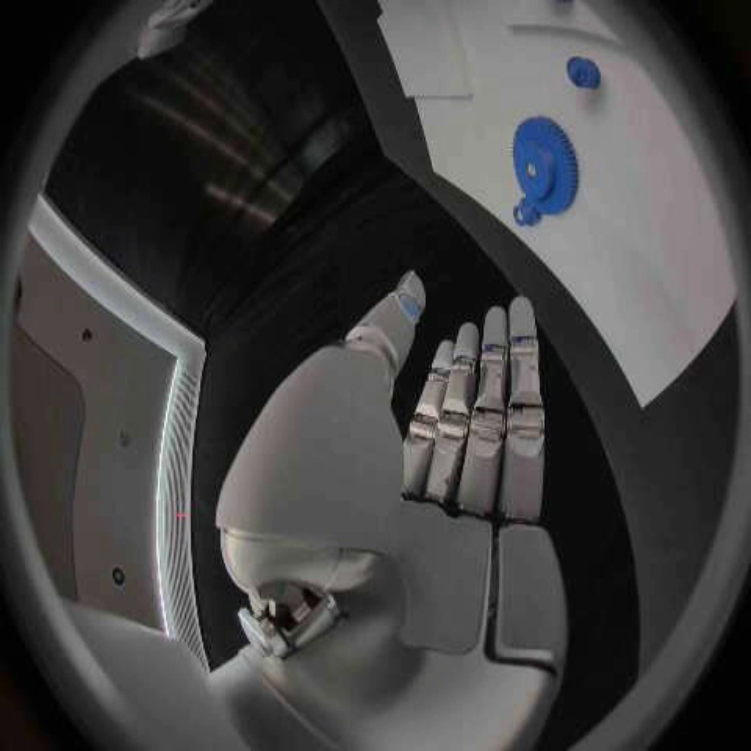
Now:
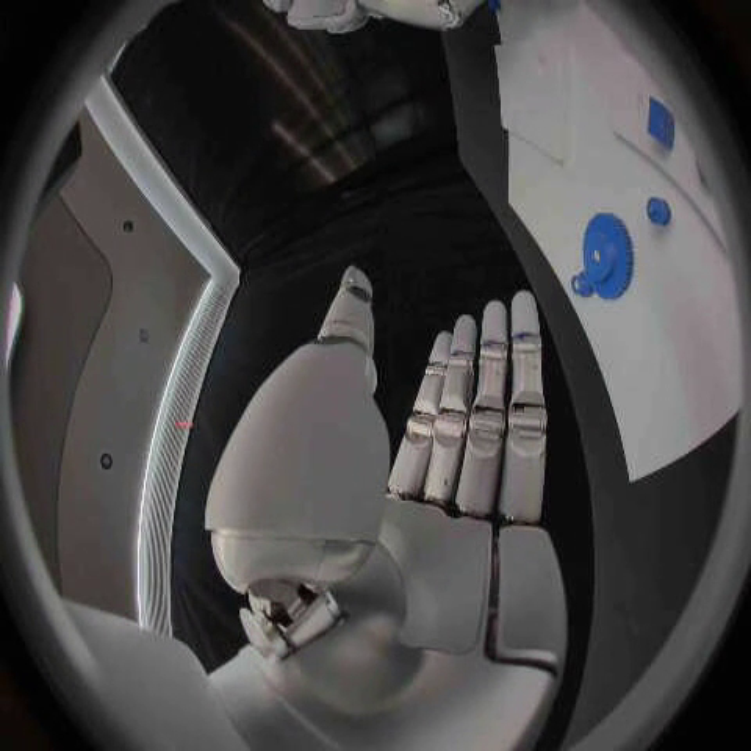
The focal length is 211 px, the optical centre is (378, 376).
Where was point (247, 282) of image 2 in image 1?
[214, 351]
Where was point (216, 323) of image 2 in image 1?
[192, 401]
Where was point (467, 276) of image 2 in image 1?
[420, 264]
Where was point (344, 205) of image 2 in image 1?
[289, 242]
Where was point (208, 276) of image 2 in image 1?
[174, 358]
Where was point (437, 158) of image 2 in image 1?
[367, 163]
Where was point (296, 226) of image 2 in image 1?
[248, 278]
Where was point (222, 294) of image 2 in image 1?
[192, 372]
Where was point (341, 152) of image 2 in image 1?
[276, 189]
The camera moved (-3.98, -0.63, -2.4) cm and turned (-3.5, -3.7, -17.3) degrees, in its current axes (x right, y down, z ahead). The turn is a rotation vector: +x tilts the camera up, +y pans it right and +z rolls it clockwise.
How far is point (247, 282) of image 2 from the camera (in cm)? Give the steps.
Same point in image 1: (214, 351)
Lens distortion: too large to triangulate
Estimated depth ≈ 145.2 cm
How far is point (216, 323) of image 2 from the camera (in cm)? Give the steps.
Same point in image 1: (192, 401)
Lens distortion: too large to triangulate
Estimated depth ≈ 130.3 cm
